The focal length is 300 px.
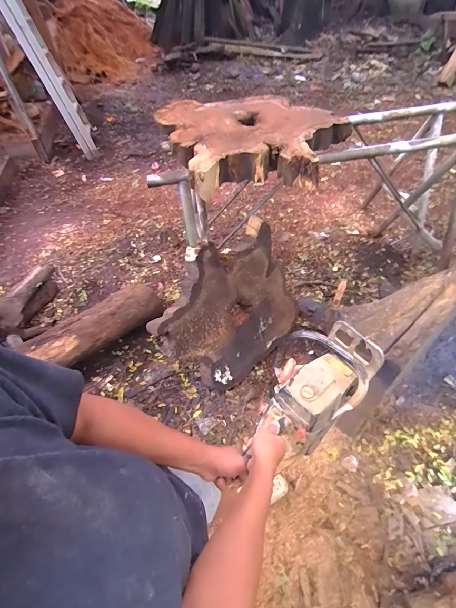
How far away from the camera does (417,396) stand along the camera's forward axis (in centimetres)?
138.3

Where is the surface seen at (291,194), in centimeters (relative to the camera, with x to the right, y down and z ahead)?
(50.7, -87.1, 239.1)

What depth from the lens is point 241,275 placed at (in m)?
1.378

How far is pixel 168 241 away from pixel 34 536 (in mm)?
2050

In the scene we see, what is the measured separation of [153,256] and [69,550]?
196.1 cm

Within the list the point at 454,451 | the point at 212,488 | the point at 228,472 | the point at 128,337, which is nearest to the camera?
the point at 228,472

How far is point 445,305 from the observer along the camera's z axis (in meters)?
1.132

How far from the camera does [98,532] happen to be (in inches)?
10.05

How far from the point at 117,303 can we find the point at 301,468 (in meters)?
1.140

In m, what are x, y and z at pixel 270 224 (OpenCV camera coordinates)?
(0.316, -0.587, 2.218)

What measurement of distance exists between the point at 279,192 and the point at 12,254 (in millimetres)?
1962

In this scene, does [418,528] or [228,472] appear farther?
[418,528]

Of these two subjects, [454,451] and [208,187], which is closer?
[208,187]

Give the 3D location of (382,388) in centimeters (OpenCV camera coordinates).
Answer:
(52.4, 28.6, 102.6)

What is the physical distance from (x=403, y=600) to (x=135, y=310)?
148.8 cm

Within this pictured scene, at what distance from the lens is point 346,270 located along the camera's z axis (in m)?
1.939

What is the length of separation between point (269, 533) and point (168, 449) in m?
0.858

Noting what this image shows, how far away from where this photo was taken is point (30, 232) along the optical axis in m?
2.121

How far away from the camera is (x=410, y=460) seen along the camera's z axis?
3.943ft

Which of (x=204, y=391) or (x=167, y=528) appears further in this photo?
(x=204, y=391)

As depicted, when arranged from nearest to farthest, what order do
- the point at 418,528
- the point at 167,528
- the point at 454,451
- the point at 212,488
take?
the point at 167,528 < the point at 212,488 < the point at 418,528 < the point at 454,451

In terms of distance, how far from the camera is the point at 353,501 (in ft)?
3.696

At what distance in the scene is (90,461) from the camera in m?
0.288
